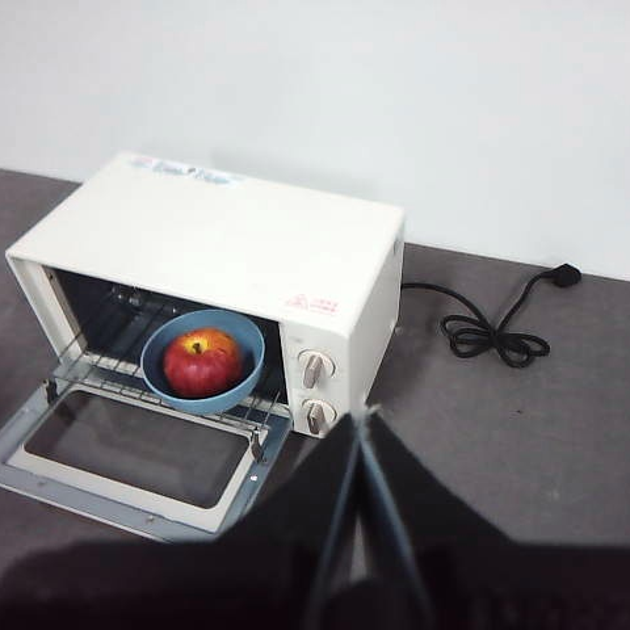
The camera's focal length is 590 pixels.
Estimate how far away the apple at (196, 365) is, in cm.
55.3
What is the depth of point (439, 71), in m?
0.739
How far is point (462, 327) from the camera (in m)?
0.809
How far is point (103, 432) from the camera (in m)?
0.678
